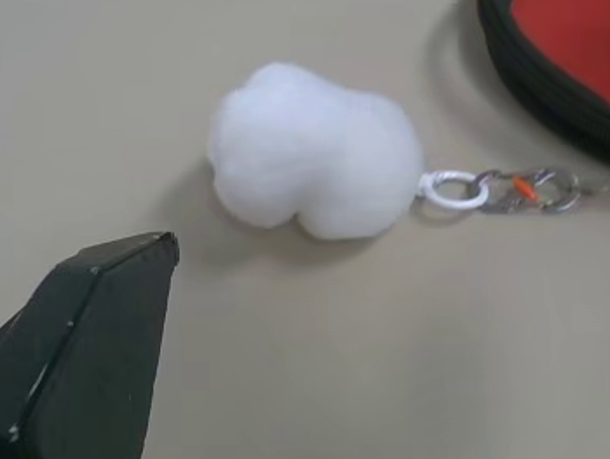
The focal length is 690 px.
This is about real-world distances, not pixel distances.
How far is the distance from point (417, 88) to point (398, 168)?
0.07 meters

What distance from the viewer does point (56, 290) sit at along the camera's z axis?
74 mm

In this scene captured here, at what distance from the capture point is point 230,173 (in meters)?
0.18

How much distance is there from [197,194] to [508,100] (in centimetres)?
11.2

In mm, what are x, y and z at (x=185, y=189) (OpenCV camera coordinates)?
(-38, -13, 223)

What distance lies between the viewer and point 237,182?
18.1 centimetres

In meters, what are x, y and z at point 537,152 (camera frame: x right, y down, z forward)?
(0.075, -0.025, 0.217)

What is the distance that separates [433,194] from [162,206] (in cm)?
8.5

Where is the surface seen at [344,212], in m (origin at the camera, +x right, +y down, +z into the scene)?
(0.011, -0.005, 0.186)

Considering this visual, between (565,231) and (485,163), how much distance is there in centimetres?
3.4

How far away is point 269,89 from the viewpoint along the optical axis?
182mm

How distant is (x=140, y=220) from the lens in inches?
8.52

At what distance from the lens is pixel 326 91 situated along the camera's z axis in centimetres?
18.8

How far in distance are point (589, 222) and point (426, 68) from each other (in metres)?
0.09

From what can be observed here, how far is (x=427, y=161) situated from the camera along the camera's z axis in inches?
8.67

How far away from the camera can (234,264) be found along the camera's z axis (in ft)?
0.67

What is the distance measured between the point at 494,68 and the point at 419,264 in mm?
92

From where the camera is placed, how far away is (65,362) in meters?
0.07
